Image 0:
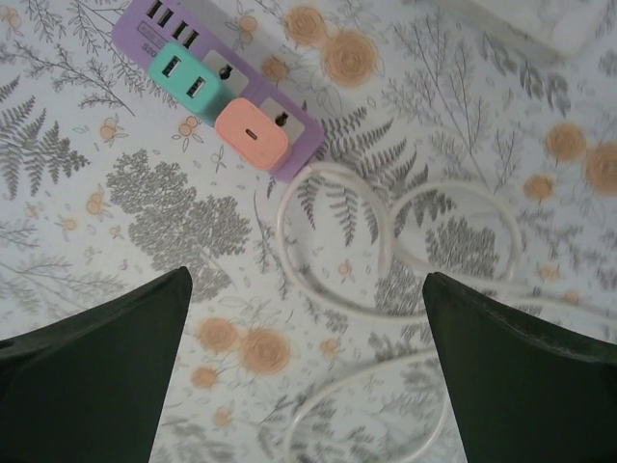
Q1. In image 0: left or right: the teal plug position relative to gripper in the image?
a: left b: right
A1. a

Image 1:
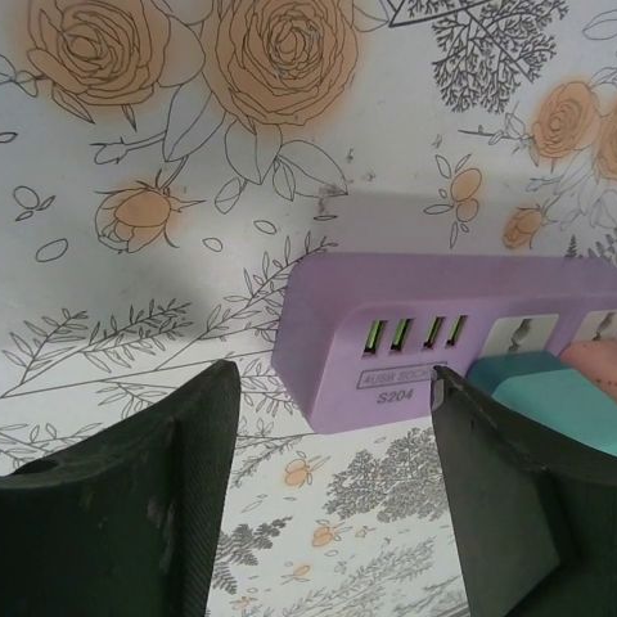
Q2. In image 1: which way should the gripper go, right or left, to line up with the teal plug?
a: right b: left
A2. a

